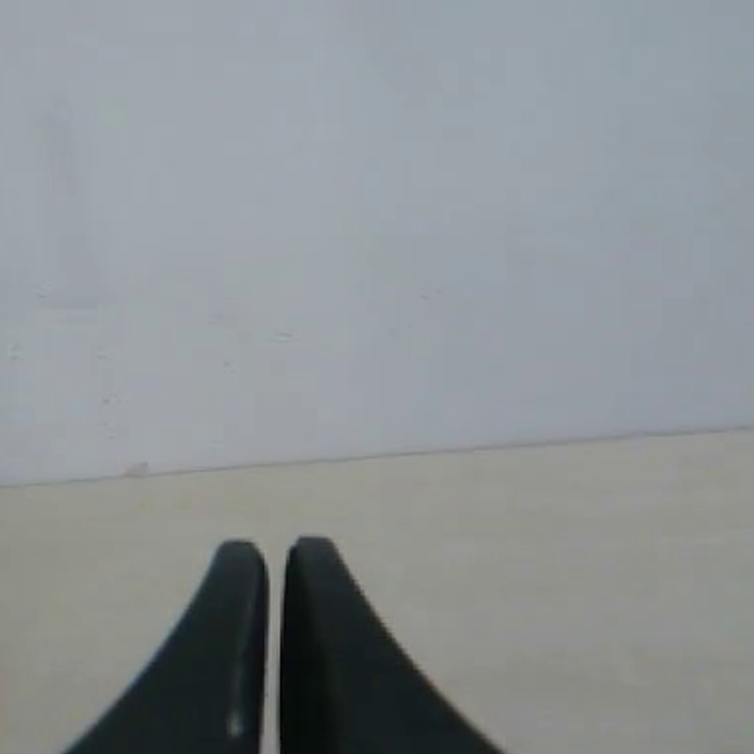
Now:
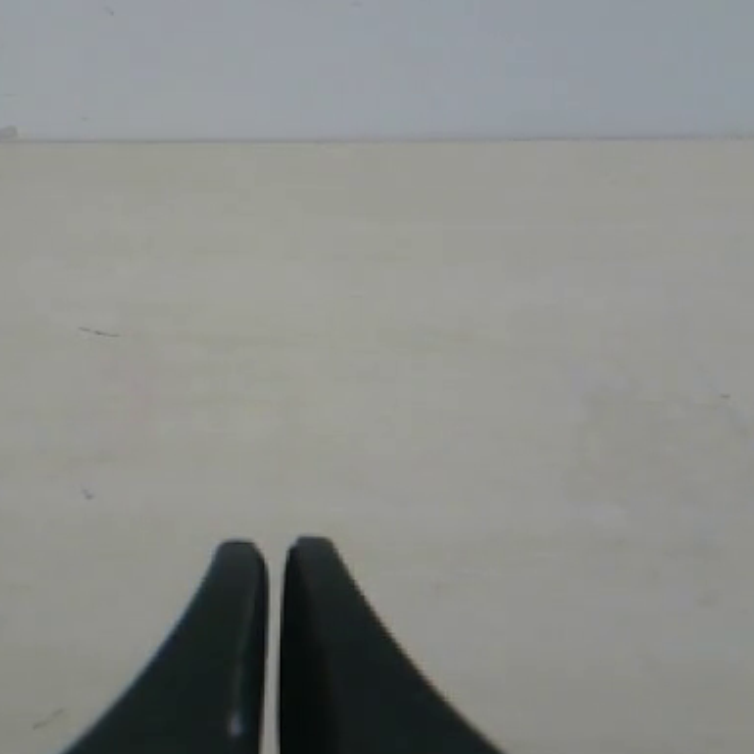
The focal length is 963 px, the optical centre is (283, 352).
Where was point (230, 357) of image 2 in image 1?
hidden
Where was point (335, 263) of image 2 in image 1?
[451, 593]
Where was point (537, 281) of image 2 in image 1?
[649, 604]
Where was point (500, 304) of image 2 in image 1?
[616, 635]
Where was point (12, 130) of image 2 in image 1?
[144, 464]
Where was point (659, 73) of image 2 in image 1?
[737, 369]
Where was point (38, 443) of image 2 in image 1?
out of view
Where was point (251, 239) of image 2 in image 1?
[369, 571]
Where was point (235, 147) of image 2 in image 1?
[344, 464]
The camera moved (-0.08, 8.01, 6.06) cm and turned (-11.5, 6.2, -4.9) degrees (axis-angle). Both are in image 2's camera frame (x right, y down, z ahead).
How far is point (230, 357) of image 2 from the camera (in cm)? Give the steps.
In image 1: hidden, so can't triangulate
Depth by eye ~ 46.4 cm
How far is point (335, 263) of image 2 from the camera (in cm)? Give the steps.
In image 1: (451, 593)
Lens distortion: small
With the camera's turn undone = (451, 593) rotated by (11.5, -6.2, 4.9) degrees = (329, 402)
Shift in y = 402 - 263 = 139 px
Pixels from centre = 402 - 352 = 50 px
Depth = (focal length * move down - pixels from centre * move ahead) / shift = (963 * 8.01 - 50 * 6.06) / 139 = (7713.63 - 303) / 139 = 7410.63 / 139 = 53.3 cm
